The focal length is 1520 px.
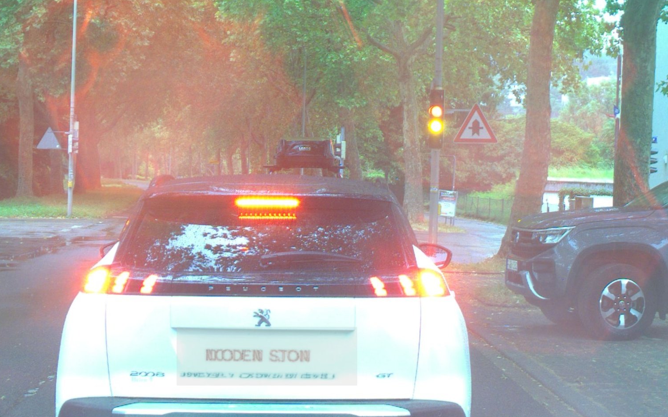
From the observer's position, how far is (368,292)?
6099 millimetres

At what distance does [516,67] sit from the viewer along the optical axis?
46508 mm

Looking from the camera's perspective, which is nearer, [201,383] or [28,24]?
[201,383]

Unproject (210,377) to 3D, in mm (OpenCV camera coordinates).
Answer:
(-482, 657, 5926)

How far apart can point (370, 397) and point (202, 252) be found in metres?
0.87

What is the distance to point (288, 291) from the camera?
597cm

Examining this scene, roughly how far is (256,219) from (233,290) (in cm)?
29

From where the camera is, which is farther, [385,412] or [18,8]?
[18,8]

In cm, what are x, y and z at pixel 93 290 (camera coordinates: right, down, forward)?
(-96, 33, 605)

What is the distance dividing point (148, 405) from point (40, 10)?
181 ft

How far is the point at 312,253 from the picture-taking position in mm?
6014

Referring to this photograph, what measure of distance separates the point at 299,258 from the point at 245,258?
0.22m

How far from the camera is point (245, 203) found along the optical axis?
19.7ft

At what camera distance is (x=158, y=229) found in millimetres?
6133

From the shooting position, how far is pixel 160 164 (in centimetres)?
600

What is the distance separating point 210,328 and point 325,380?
499mm

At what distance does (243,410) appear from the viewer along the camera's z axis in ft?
19.6

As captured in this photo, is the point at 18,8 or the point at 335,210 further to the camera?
the point at 18,8

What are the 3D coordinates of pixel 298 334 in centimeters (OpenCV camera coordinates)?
(-14, 49, 594)

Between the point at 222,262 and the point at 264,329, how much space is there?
31 centimetres

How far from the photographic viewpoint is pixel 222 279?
19.7 ft
